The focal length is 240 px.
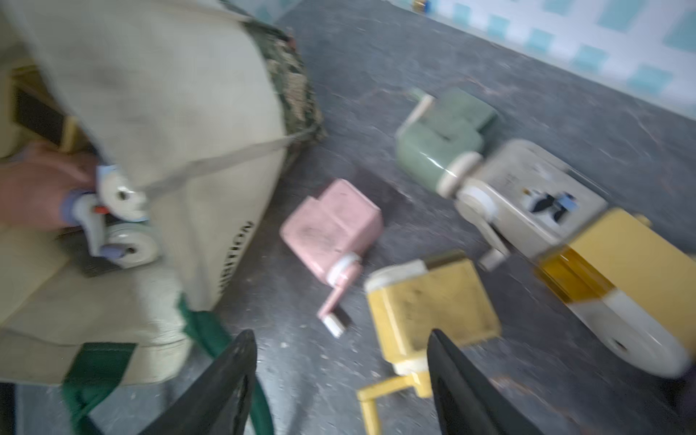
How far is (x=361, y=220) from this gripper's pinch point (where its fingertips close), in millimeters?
126

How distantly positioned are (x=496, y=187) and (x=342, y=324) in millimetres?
177

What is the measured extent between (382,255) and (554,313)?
5.74 inches

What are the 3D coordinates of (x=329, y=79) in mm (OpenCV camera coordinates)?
(-20, -190, 374)

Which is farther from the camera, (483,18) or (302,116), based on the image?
(483,18)

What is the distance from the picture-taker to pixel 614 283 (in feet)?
0.524

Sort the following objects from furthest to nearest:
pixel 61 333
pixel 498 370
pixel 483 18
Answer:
1. pixel 483 18
2. pixel 61 333
3. pixel 498 370

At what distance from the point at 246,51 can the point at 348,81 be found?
0.178m

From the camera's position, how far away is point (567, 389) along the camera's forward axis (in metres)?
0.179

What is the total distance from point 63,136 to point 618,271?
489 millimetres

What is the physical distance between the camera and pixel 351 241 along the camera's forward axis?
0.207 m

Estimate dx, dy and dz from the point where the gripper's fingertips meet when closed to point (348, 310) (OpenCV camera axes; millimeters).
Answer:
(5, 37, 140)

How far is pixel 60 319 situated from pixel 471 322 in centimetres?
37.6

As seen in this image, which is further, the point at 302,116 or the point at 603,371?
the point at 302,116

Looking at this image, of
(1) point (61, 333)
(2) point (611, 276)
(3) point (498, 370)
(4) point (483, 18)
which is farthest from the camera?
(4) point (483, 18)

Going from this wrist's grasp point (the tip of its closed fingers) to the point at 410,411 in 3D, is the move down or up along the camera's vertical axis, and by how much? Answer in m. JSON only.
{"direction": "down", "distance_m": 0.097}

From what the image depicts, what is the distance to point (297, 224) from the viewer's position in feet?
0.727

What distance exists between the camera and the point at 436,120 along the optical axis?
23.2cm

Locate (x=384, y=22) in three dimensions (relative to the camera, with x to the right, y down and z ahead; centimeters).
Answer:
(6.9, -29.1, 39.9)

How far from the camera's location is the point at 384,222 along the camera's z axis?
0.858 ft

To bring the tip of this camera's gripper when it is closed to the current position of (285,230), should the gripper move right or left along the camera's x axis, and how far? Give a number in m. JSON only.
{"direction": "left", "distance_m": 0.053}

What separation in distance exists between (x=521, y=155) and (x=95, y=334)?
427 mm

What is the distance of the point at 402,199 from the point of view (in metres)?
0.268

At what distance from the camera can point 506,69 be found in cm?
30.8

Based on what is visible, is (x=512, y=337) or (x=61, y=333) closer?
(x=512, y=337)

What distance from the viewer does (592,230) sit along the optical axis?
17.5cm

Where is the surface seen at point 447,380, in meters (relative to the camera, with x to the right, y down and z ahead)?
(0.033, 0.049, 0.075)
